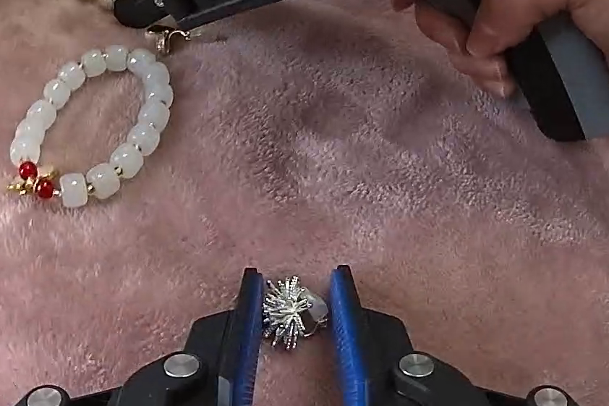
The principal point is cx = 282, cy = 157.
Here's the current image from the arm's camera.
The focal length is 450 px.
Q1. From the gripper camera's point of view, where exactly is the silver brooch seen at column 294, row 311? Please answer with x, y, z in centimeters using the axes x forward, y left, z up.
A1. (11.4, -0.1, -3.7)

